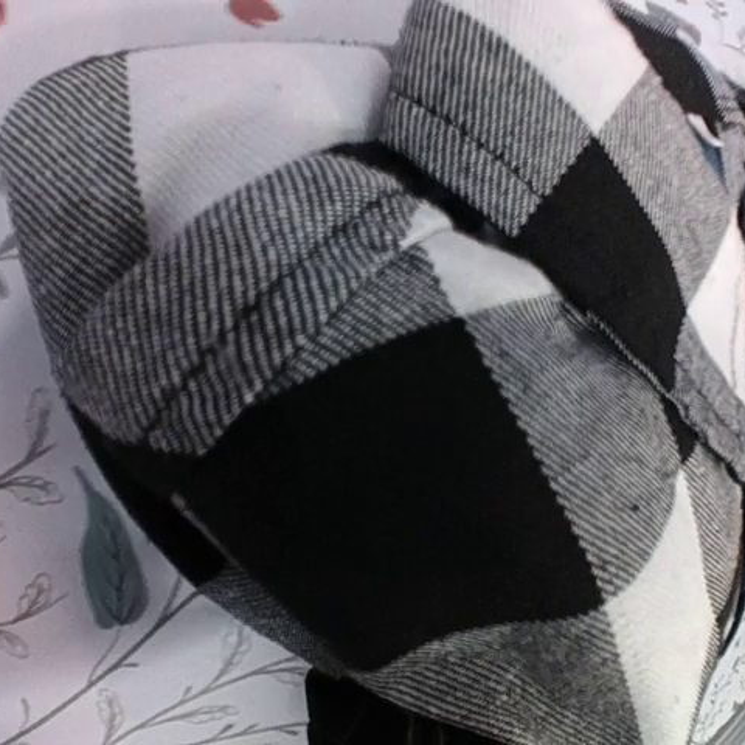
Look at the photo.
Prompt: How far are the pincers' tips from the cloth at [430, 402]? A rough figure will do.
Response: I estimate 6 centimetres.

